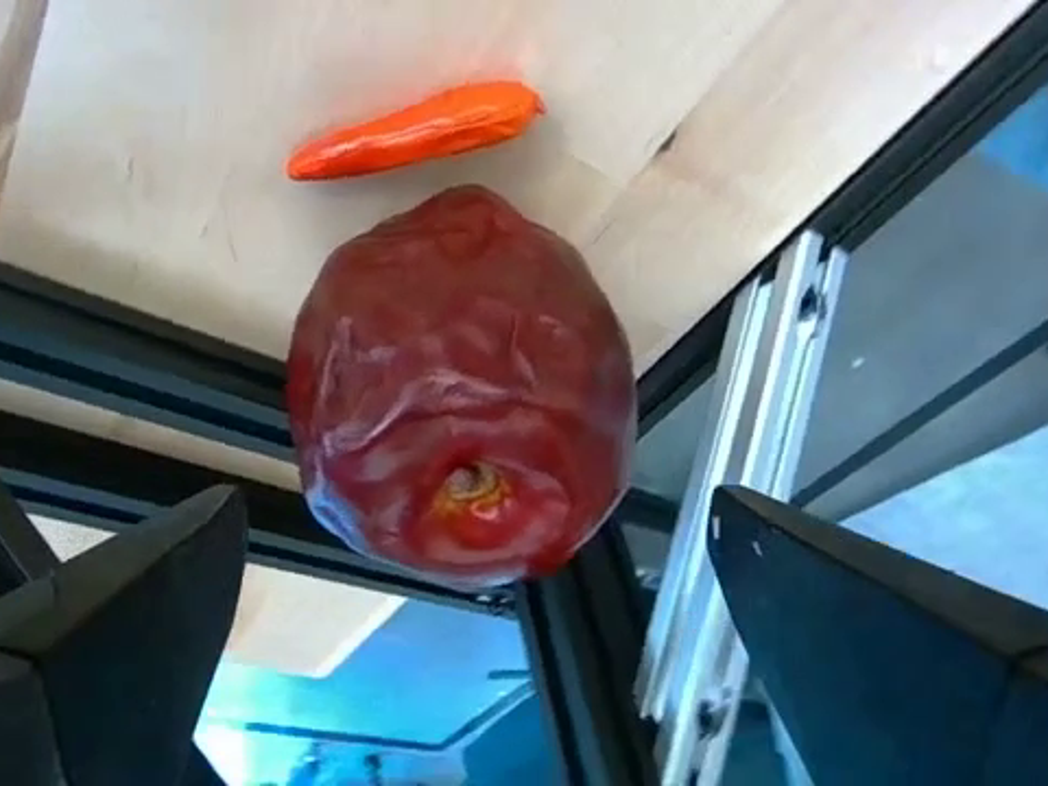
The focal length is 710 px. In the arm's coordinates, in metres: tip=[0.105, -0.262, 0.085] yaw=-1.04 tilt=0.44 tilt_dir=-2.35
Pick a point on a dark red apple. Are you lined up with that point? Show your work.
Dark red apple: pixel (461, 383)
Where the gripper would land: (466, 430)
Error right in the picture ≈ 0.000 m
Error up in the picture ≈ 0.006 m
Picture right, in the arm's axes = (cos(yaw), sin(yaw)) = (cos(-1.04), sin(-1.04)) = (0.506, -0.862)
Picture up, in the arm's axes = (-sin(yaw), cos(yaw)) = (0.862, 0.506)
Move = error right × picture right + error up × picture up = 0.000 × (0.506, -0.862) + 0.006 × (0.862, 0.506) = (0.005, 0.003) m
Target = tip + move = (0.105, -0.262) + (0.005, 0.003) = (0.110, -0.259) m
Distance to move = √(0.005² + 0.003²) = 0.006 m
Lined up (within 0.02 m)? 0.006 < 0.02, so yes
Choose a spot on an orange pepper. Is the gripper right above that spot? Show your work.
Orange pepper: pixel (418, 127)
Where the gripper would land: (466, 430)
Error right in the picture ≈ 0.000 m
Error up in the picture ≈ 0.023 m
Picture right, in the arm's axes = (cos(yaw), sin(yaw)) = (cos(-1.04), sin(-1.04)) = (0.506, -0.862)
Picture up, in the arm's axes = (-sin(yaw), cos(yaw)) = (0.862, 0.506)
Move = error right × picture right + error up × picture up = 0.000 × (0.506, -0.862) + 0.023 × (0.862, 0.506) = (0.020, 0.012) m
Target = tip + move = (0.105, -0.262) + (0.020, 0.012) = (0.125, -0.250) m
Distance to move = √(0.020² + 0.012²) = 0.023 m
Lined up (within 0.02 m)? 0.023 ≥ 0.02, so no
